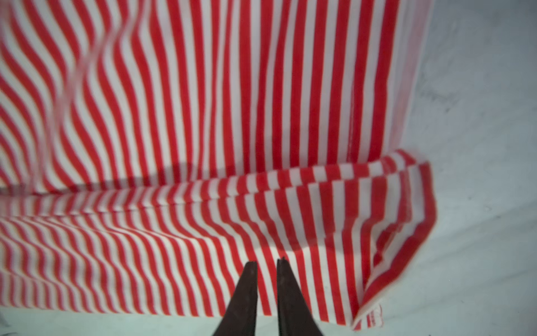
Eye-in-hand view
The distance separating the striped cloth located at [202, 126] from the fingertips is 8 cm.
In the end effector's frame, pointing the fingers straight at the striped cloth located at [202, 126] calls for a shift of 3 cm to the left and 6 cm up.
